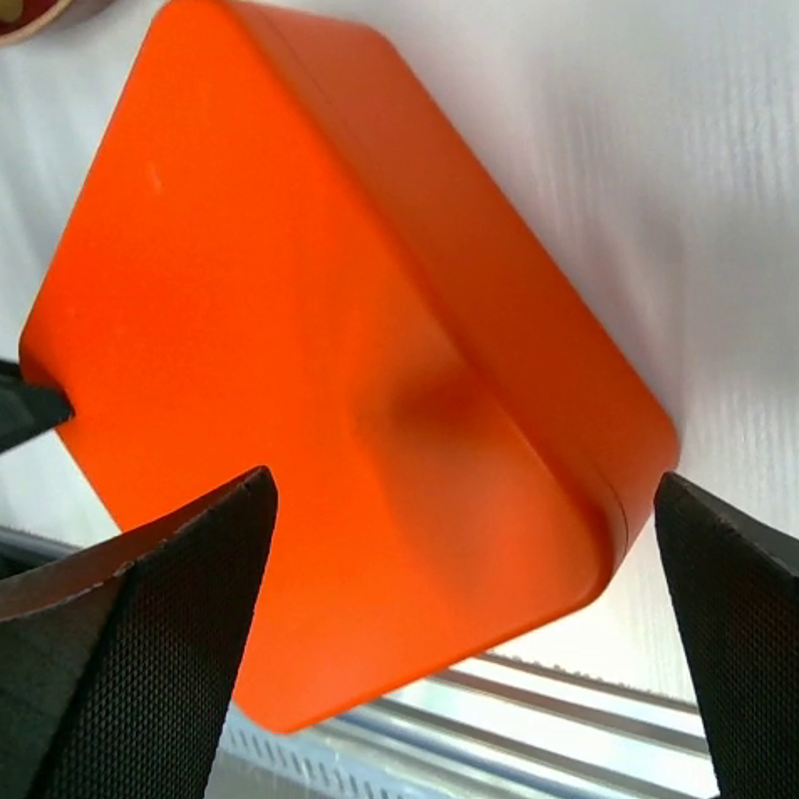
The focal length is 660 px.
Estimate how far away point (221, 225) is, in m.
0.170
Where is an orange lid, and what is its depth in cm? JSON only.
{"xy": [295, 285], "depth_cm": 16.5}
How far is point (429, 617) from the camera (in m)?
0.180
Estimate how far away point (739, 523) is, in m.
0.107
